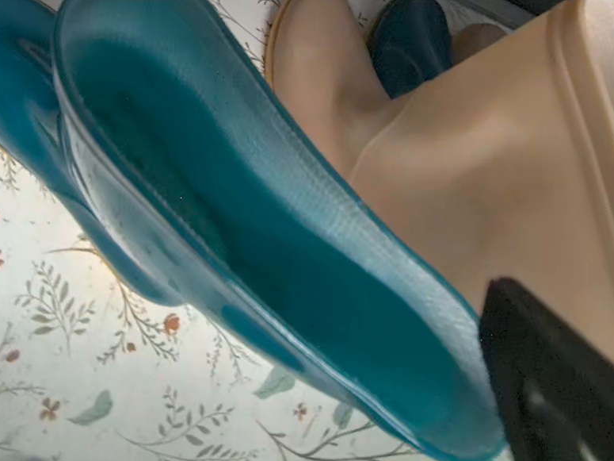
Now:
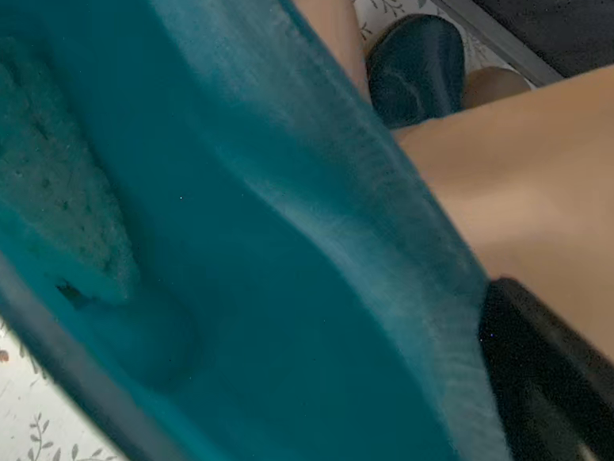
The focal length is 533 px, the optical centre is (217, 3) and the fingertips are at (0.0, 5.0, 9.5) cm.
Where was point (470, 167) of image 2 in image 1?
[460, 110]
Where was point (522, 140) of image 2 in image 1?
[487, 84]
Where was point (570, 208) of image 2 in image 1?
[522, 123]
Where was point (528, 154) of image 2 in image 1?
[493, 93]
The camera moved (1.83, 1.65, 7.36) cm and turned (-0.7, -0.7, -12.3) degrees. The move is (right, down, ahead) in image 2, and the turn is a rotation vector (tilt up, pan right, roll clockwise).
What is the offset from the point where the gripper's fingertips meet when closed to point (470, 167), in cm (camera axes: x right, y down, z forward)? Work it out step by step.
In image 1: (460, 110)
Lens distortion: small
Corrected for the turn = (460, 110) rotated by (0.7, 0.7, 12.3) degrees = (439, 154)
Parallax in x = 439 - 470 = -31 px
Pixels from centre = 439 - 217 = 222 px
Depth = (focal length × move right - pixels from centre × move ahead) / parallax = (533 × 1.83 - 222 × 7.36) / (-31) = (975.39 - 1633.92) / (-31) = -658.53 / (-31) = 21.2 cm
Right of the camera ≈ 10.0 cm
Down from the camera ≈ 6.1 cm
From the fingertips = (right, down, depth) - fingertips = (10.0, 6.1, 21.2) - (0.0, 5.0, 9.5) = (10.0, 1.1, 11.7) cm
If I closed now, would that point be between the fingertips? no
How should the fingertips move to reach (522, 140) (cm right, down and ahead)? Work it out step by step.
In image 1: (487, 84)
Lens distortion: small
Corrected for the turn = (487, 84) rotated by (0.7, 0.7, 12.3) degrees = (472, 134)
Parallax in x = 472 - 522 = -50 px
Pixels from centre = 472 - 217 = 255 px
Depth = (focal length × move right - pixels from centre × move ahead) / parallax = (533 × 1.83 - 255 × 7.36) / (-50) = (975.39 - 1876.8) / (-50) = -901.41 / (-50) = 18.0 cm
Right of the camera ≈ 10.3 cm
Down from the camera ≈ 4.3 cm
From the fingertips = (right, down, depth) - fingertips = (10.3, 4.3, 18.0) - (0.0, 5.0, 9.5) = (10.3, -0.7, 8.5) cm
If I closed now, would that point be between the fingertips? no
